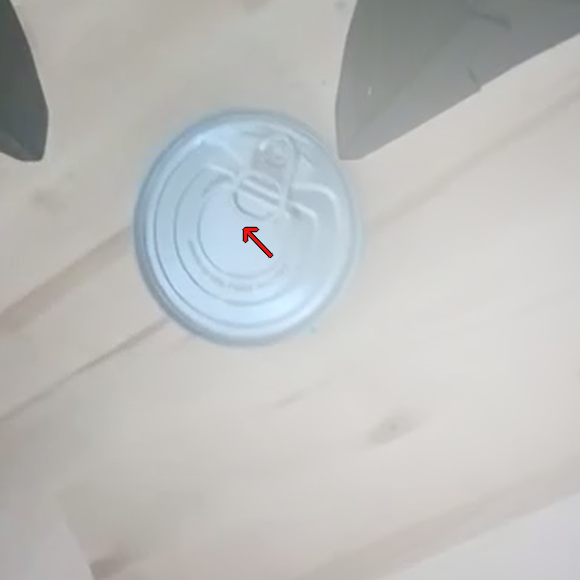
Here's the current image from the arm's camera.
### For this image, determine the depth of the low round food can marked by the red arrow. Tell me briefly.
Maybe 21.6 cm.

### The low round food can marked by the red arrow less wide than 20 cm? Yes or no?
yes

